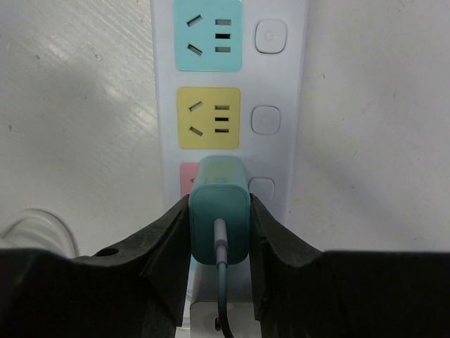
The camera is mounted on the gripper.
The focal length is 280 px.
Q1. Please report the distance between the lens and the teal plug at (219, 195).
A. 12.3 cm
B. 7.3 cm
A1. A.

Q2. sideways offset the power strip at (228, 55) vs gripper
I need it in centimetres.
A2. Right by 0.4 cm

Q3. Along the approach axis only, how far from the fingertips to the power strip at (228, 55)?
A. 4.9 cm
B. 1.0 cm
C. 2.2 cm
A3. A.

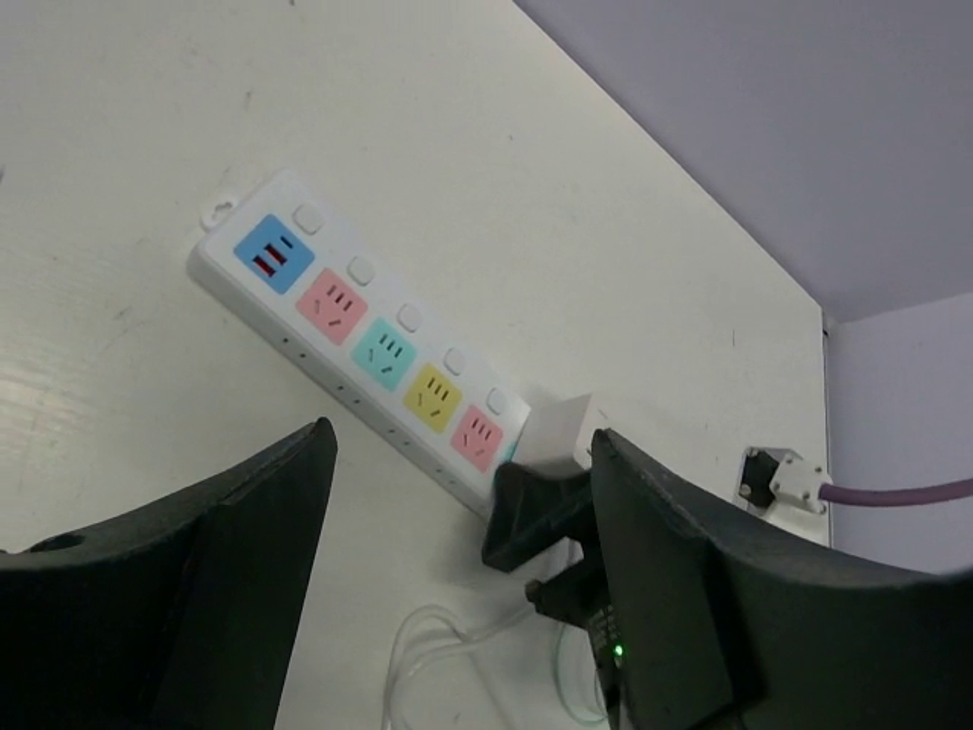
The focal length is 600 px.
Q4. Please report the distance between the lens and the white rectangular plug block at (285, 262).
A. 48.4 cm
B. 32.7 cm
A4. B.

Q5. sideways offset the white rectangular plug block at (285, 262) vs gripper
A. right by 10.6 cm
B. left by 10.6 cm
A5. B.

